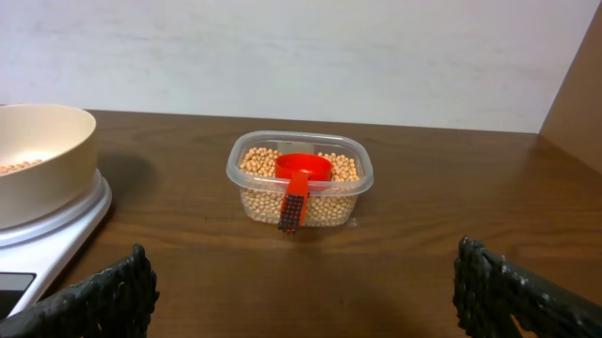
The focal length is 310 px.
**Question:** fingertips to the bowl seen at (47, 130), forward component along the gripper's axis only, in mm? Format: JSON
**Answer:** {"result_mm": 260}

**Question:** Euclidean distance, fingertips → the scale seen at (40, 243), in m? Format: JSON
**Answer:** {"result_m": 0.304}

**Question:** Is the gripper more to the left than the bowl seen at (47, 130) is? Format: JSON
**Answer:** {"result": false}

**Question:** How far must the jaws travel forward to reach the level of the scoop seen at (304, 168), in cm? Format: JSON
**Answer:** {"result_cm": 24.6}

